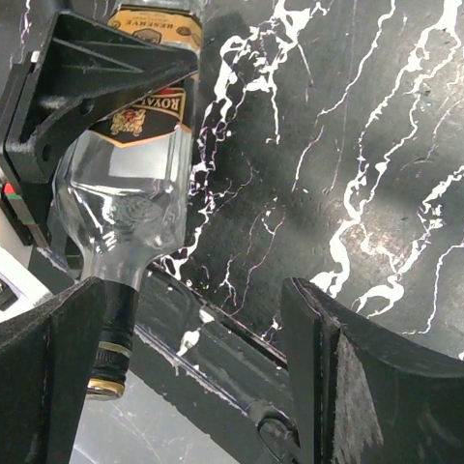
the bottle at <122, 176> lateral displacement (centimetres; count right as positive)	-3.7
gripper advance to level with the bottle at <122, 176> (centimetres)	7.4
